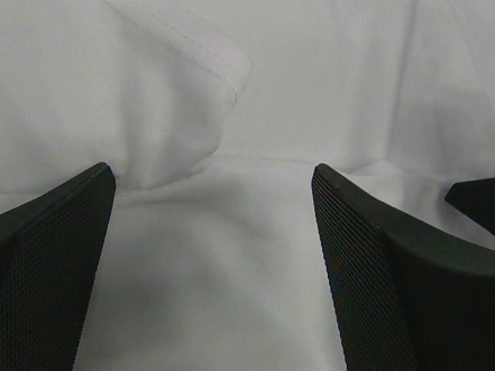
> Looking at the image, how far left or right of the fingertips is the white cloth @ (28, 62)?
Left 5.9 cm
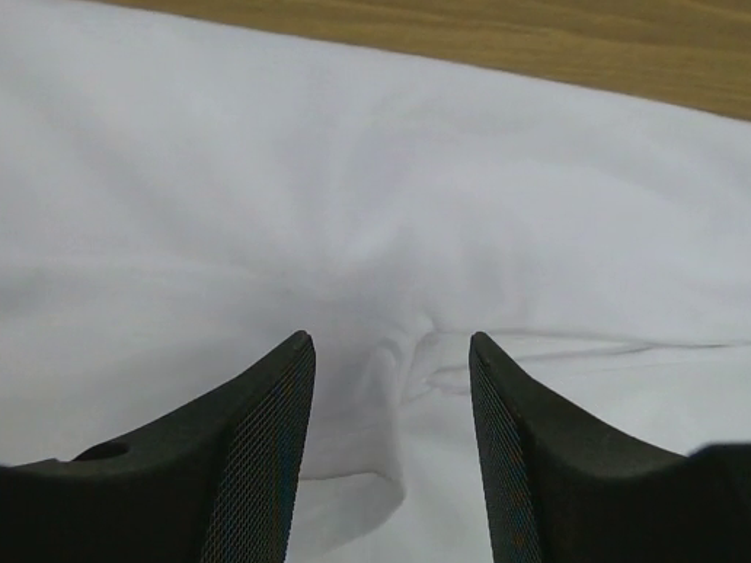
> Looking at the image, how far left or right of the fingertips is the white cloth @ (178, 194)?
Left 7.2 cm
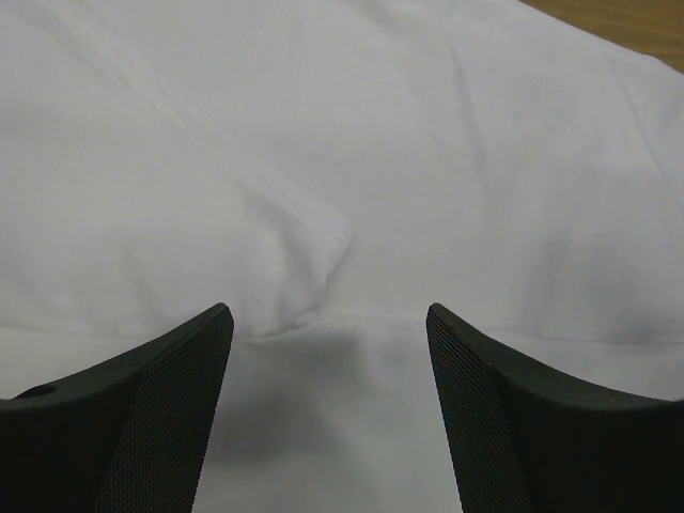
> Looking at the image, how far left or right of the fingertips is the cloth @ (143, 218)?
Left 7.6 cm
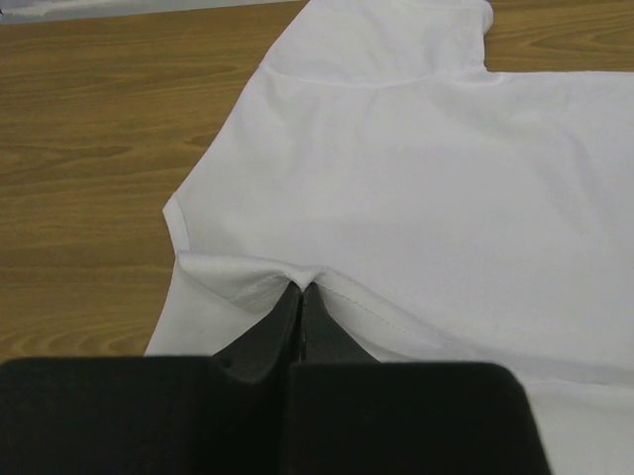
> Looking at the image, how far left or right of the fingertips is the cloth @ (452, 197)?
Right 10.3 cm
